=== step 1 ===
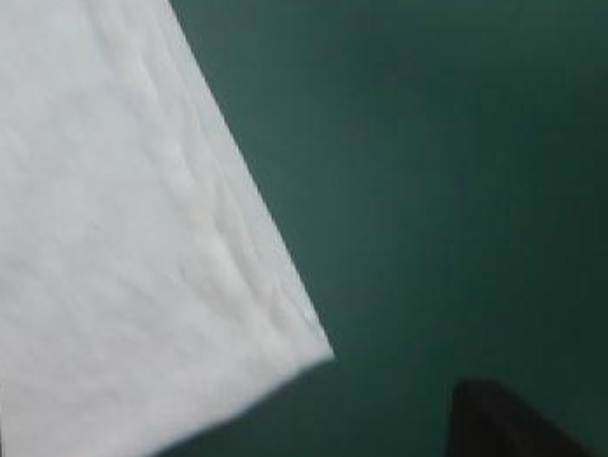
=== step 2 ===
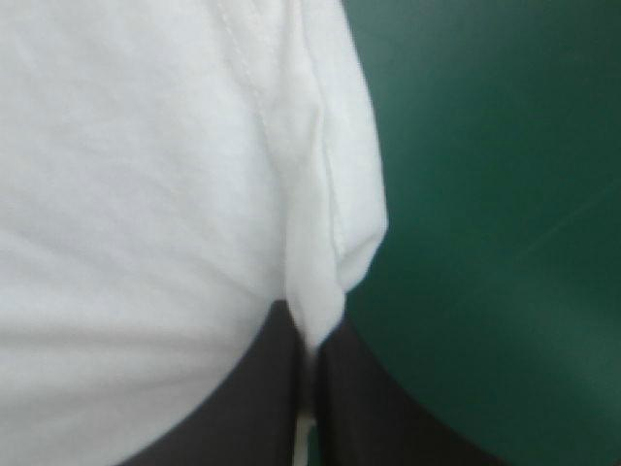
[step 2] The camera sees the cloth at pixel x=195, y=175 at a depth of 0.12 meters.
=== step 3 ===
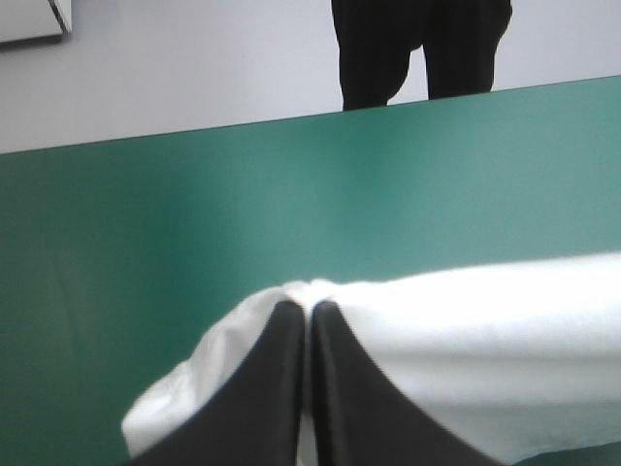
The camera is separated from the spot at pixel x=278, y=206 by 0.58 meters.
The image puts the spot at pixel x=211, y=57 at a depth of 2.07 meters.
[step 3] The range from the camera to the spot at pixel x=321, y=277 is 0.52 meters.
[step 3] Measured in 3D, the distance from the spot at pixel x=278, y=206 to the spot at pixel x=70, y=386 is 0.28 meters.
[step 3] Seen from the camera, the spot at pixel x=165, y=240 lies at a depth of 0.55 meters.
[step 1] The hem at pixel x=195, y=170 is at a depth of 0.29 meters.
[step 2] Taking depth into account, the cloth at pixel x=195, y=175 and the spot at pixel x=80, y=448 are 0.08 meters apart.
